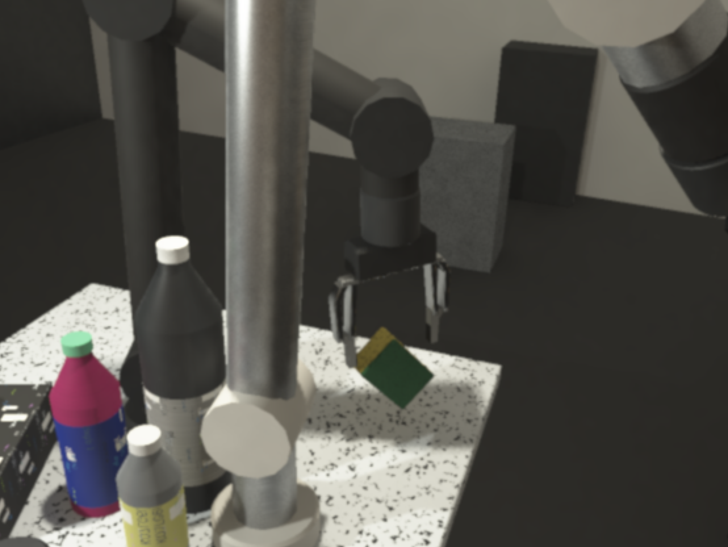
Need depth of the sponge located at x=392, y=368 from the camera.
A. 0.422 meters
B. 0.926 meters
B
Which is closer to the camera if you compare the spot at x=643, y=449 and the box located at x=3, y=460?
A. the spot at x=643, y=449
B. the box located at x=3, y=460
B
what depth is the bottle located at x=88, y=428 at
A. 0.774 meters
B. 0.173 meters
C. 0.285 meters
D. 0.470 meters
A
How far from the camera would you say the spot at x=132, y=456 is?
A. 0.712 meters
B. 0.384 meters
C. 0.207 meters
A
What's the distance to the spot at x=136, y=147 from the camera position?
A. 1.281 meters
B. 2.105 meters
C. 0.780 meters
C
